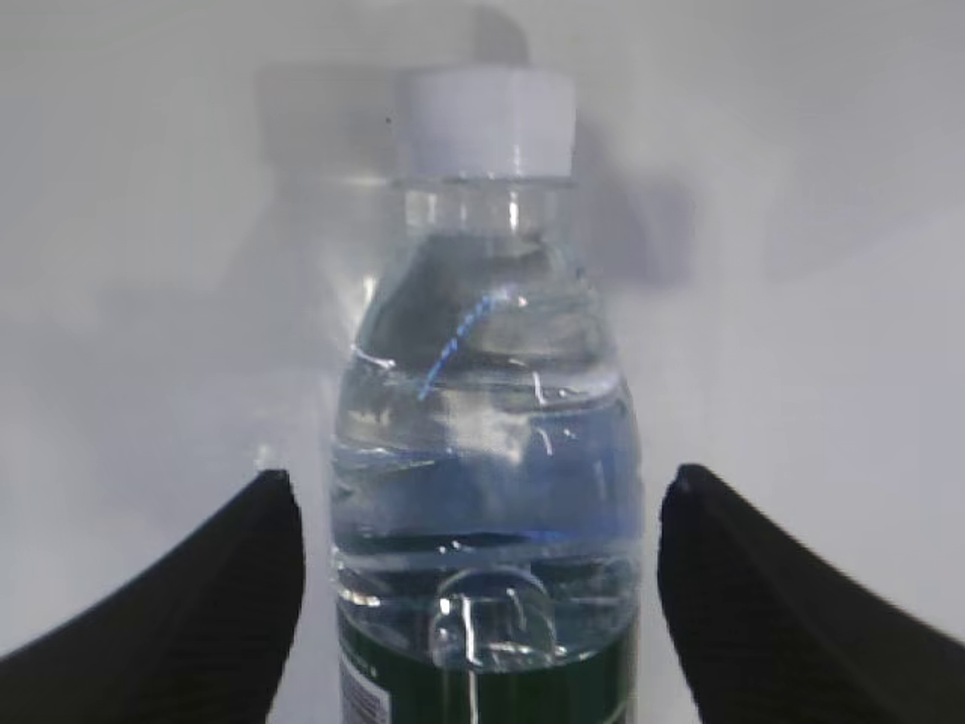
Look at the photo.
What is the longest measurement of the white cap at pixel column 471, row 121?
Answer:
38 mm
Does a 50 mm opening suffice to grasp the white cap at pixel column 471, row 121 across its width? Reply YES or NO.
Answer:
YES
